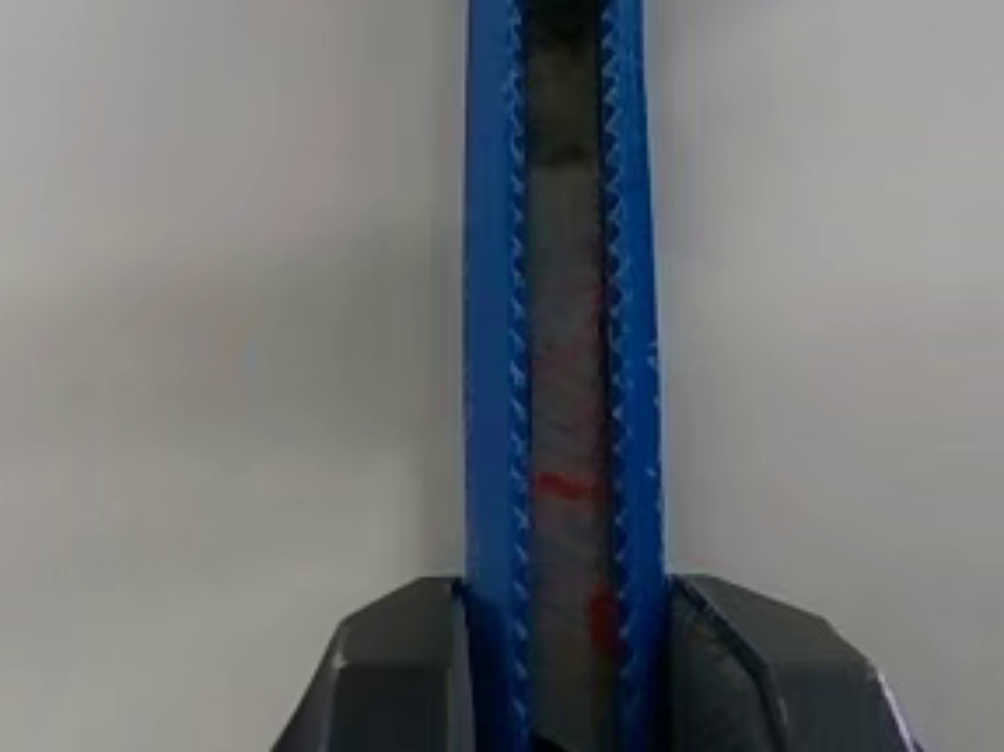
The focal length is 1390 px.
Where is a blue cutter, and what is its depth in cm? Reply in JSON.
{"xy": [557, 358], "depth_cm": 9.8}
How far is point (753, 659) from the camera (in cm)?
7.8
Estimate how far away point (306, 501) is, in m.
0.105
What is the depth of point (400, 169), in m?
0.111
